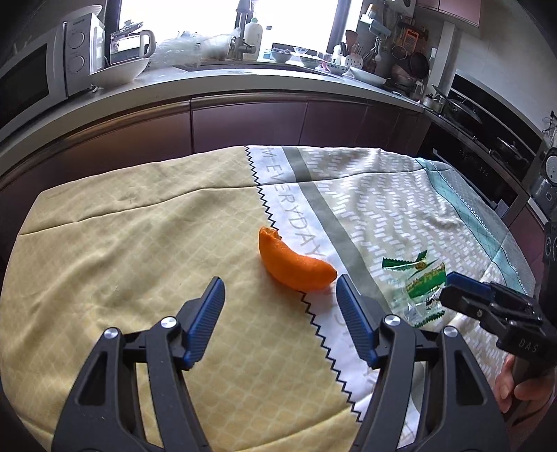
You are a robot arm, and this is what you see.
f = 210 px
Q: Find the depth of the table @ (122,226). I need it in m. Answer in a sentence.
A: It's roughly 0.171 m from the lens.
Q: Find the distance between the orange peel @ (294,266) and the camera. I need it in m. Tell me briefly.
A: Roughly 0.153 m.
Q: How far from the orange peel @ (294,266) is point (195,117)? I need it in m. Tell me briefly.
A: Close to 0.419 m.
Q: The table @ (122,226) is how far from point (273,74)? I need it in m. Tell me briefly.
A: Approximately 0.475 m.
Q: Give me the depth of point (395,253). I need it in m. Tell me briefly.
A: About 0.208 m from the camera.
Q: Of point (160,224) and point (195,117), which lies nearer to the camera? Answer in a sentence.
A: Point (160,224) is closer.
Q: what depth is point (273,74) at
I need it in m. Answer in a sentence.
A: Its depth is about 0.433 m.
